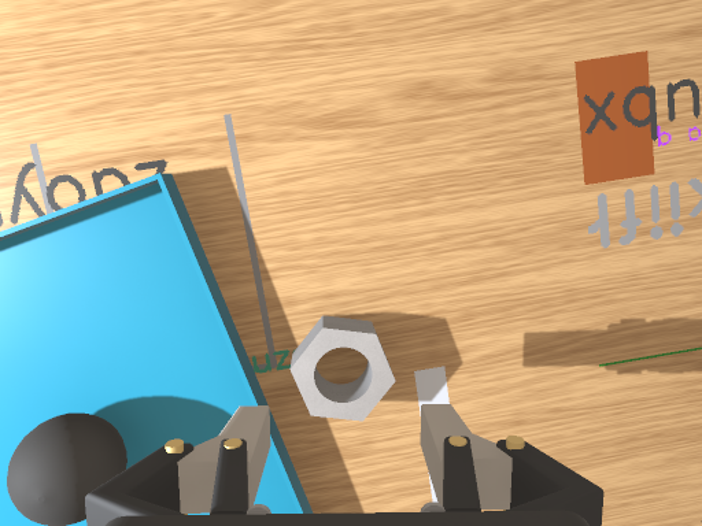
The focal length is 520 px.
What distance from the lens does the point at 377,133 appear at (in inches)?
8.67

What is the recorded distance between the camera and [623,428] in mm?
248

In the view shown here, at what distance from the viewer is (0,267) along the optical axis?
0.22 meters

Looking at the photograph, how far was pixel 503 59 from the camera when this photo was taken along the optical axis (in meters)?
0.22

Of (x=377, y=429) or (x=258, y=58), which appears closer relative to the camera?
(x=258, y=58)

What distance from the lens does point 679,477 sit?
0.25 m

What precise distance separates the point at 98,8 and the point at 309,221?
0.12 metres

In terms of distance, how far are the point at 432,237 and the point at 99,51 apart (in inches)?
6.24

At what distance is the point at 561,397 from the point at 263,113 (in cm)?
18.8

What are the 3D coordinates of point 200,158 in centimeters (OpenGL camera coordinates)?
(-6.3, 4.4, -21.8)

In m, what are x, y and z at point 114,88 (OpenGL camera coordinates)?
(-0.097, 0.072, -0.212)

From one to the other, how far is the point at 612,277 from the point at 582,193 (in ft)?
0.14

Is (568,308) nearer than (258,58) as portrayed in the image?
No

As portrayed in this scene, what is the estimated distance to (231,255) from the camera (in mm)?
225

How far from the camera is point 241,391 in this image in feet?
0.76

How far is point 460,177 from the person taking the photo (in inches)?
8.86
